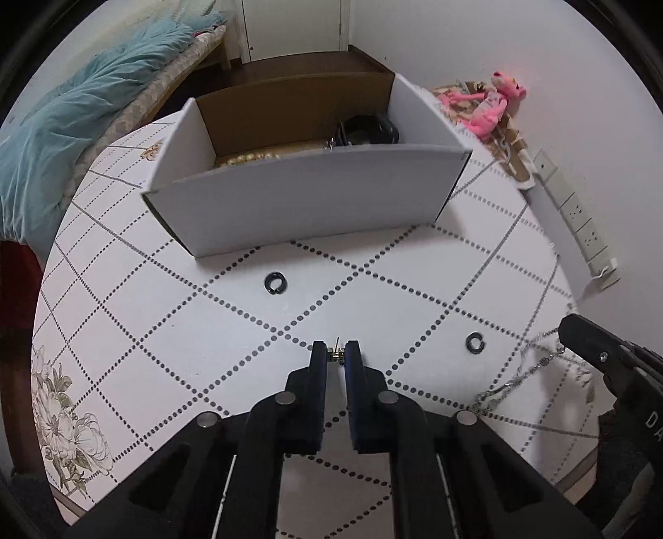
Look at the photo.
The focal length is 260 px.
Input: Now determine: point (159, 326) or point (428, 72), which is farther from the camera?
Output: point (428, 72)
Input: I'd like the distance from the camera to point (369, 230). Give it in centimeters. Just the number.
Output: 17
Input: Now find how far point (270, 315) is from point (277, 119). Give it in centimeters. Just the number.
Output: 17
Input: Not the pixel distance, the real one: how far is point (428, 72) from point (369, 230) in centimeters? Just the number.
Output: 127
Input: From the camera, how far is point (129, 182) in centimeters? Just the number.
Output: 20
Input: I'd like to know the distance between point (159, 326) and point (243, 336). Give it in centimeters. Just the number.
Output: 6
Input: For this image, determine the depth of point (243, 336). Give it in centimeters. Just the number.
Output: 14
